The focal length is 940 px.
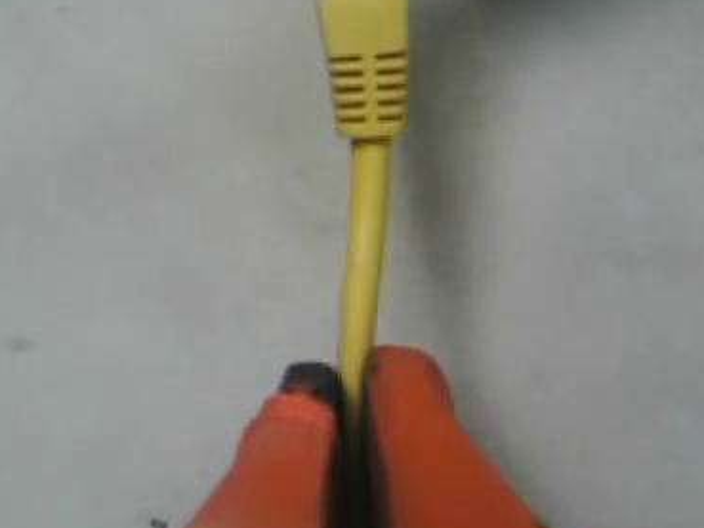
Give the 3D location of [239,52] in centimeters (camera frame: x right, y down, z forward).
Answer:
(-1.8, -3.4, 14.8)

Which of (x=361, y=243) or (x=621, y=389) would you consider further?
(x=621, y=389)

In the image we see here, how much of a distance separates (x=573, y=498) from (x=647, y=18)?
0.254 feet

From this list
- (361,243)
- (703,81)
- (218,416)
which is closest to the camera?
(361,243)

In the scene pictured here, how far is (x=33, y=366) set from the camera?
16.4 centimetres

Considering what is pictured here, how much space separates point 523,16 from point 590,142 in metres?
0.022

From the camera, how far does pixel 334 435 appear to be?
98 mm

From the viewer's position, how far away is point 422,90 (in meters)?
0.146

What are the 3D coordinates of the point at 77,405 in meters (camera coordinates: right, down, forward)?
(-0.047, 0.024, 0.164)

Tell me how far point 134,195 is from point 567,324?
73mm

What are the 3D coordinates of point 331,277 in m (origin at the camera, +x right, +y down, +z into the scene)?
(-0.003, 0.002, 0.154)

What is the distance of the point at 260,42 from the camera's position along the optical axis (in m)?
0.147

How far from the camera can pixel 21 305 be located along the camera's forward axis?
162 millimetres

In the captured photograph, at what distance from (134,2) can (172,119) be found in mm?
20

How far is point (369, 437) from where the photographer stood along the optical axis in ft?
0.329

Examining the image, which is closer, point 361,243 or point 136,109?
point 361,243

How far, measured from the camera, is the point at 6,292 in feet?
0.530

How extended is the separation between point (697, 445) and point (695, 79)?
0.189 ft

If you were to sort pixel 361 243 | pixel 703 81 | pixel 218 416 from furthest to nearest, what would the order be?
pixel 218 416 > pixel 703 81 > pixel 361 243

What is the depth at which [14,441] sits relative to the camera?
16.7 centimetres

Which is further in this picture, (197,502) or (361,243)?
(197,502)

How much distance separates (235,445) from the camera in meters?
0.162
